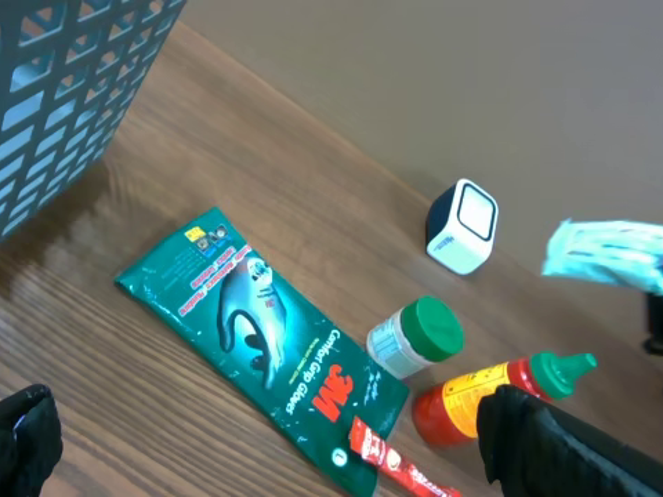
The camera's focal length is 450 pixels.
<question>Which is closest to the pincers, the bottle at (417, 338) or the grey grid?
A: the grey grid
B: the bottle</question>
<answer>A</answer>
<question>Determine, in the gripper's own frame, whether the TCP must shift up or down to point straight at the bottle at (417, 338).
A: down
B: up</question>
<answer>A</answer>
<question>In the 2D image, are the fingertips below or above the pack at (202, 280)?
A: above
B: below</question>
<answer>B</answer>
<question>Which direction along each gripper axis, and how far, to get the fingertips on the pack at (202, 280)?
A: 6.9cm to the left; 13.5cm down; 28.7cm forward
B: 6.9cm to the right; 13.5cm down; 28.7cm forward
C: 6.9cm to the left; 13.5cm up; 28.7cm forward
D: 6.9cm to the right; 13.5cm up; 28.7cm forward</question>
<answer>A</answer>
